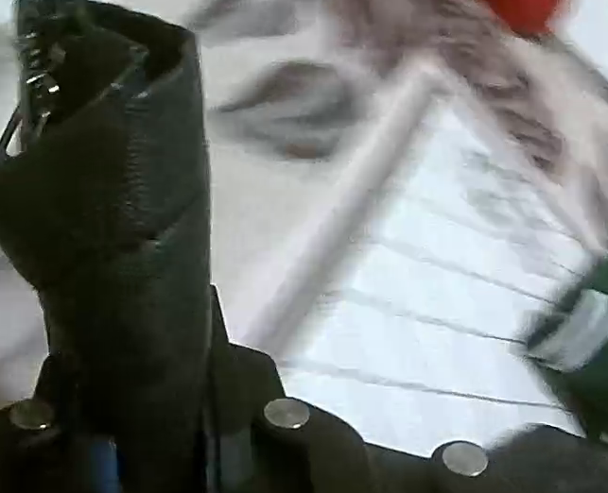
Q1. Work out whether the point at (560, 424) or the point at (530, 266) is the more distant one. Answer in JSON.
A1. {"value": "point at (530, 266)"}

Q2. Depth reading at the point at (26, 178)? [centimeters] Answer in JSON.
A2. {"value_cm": 6.0}

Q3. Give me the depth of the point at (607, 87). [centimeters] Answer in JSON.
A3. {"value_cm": 110.9}

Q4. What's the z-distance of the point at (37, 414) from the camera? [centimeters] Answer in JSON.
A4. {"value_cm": 7.8}

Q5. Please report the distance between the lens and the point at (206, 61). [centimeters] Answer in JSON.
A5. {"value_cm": 43.8}

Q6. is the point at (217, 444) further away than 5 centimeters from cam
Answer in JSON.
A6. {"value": true}

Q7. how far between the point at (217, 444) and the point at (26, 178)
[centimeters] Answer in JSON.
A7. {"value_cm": 4.7}

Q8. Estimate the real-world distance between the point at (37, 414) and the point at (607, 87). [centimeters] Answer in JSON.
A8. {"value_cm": 129.8}

